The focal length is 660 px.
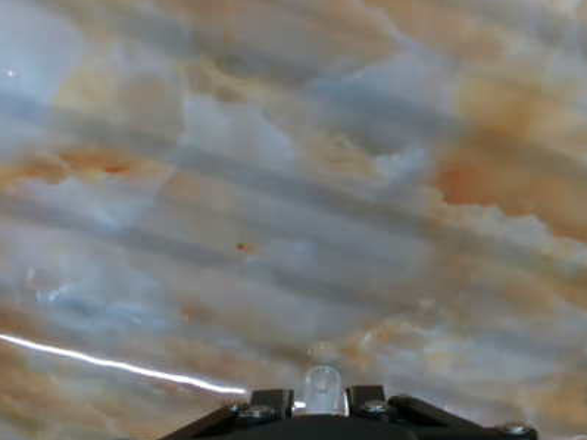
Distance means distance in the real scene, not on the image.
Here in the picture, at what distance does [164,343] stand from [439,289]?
0.379 feet

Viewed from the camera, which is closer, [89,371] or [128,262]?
[128,262]

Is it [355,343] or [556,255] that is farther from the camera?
[355,343]

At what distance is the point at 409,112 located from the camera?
21.5 centimetres

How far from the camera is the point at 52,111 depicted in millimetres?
221

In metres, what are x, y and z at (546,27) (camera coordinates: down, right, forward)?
(-0.058, 0.076, 0.197)

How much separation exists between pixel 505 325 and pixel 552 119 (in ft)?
0.30

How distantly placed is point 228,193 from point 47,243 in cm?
7.3

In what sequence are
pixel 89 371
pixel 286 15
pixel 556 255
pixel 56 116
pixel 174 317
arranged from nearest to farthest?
pixel 286 15 → pixel 56 116 → pixel 556 255 → pixel 174 317 → pixel 89 371

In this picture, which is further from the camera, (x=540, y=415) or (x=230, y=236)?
(x=540, y=415)

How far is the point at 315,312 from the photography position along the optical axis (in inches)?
10.49

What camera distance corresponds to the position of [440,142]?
0.723 feet

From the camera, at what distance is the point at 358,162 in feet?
0.74

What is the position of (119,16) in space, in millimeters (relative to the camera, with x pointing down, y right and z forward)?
(-61, -52, 202)

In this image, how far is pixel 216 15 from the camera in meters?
0.20

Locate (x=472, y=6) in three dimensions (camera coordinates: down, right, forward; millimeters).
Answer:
(-63, 53, 195)

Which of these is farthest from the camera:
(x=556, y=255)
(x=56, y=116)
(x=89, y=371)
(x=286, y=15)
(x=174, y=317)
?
(x=89, y=371)

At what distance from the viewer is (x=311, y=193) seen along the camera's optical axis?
234 mm

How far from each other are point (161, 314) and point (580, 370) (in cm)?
17.8

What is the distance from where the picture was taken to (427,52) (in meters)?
0.20

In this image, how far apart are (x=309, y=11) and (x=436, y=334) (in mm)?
142

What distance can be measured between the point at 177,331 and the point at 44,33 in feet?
0.42

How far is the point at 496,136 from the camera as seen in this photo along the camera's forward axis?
21.8cm
